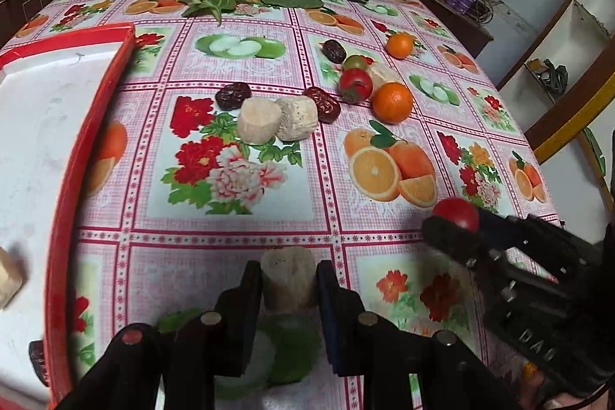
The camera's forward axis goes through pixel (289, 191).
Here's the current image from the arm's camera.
Where would the dark wrinkled red date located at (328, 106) be in the camera's coordinate system (x right, y up, z forward)? Give x, y, z in m.
Answer: (0.029, 0.067, 0.179)
Find the beige cylindrical chunk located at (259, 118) in the camera frame (x right, y up, z forward) and report its coordinates in m.
Answer: (-0.017, 0.049, 0.152)
